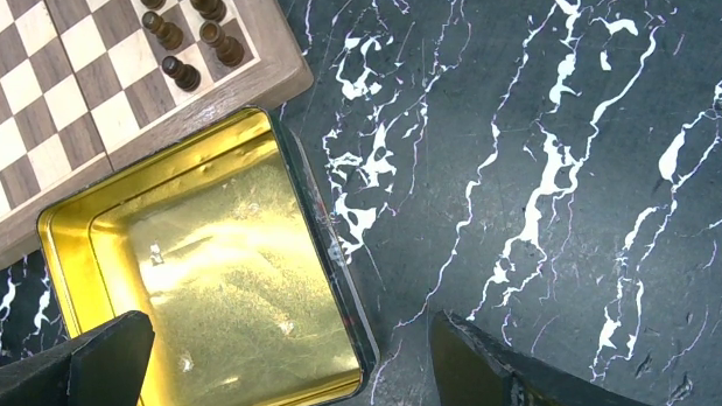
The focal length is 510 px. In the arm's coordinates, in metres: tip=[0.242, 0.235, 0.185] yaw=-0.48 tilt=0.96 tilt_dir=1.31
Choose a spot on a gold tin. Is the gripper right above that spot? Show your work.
Gold tin: at (194, 243)
Spot straight below the gripper: (381, 305)
Error right in the picture ≈ -0.127 m
Error up in the picture ≈ 0.042 m
Picture right, in the arm's axes = (cos(yaw), sin(yaw)) = (cos(-0.48), sin(-0.48)) = (0.887, -0.462)
Picture up, in the arm's axes = (-sin(yaw), cos(yaw)) = (0.462, 0.887)
Move = error right × picture right + error up × picture up = -0.127 × (0.887, -0.462) + 0.042 × (0.462, 0.887) = (-0.093, 0.096) m
Target = tip + move = (0.242, 0.235) + (-0.093, 0.096) = (0.149, 0.331) m
Distance to move = √((-0.093)² + 0.096²) = 0.134 m
Lined up (within 0.02 m)? 0.134 ≥ 0.02, so no
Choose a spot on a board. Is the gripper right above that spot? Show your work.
Board: at (49, 103)
Spot straight below the gripper: (381, 305)
Error right in the picture ≈ -0.225 m
Error up in the picture ≈ 0.141 m
Picture right, in the arm's axes = (cos(yaw), sin(yaw)) = (cos(-0.48), sin(-0.48)) = (0.887, -0.462)
Picture up, in the arm's axes = (-sin(yaw), cos(yaw)) = (0.462, 0.887)
Move = error right × picture right + error up × picture up = -0.225 × (0.887, -0.462) + 0.141 × (0.462, 0.887) = (-0.134, 0.229) m
Target = tip + move = (0.242, 0.235) + (-0.134, 0.229) = (0.108, 0.464) m
Distance to move = √((-0.134)² + 0.229²) = 0.265 m
Lined up (within 0.02 m)? 0.265 ≥ 0.02, so no
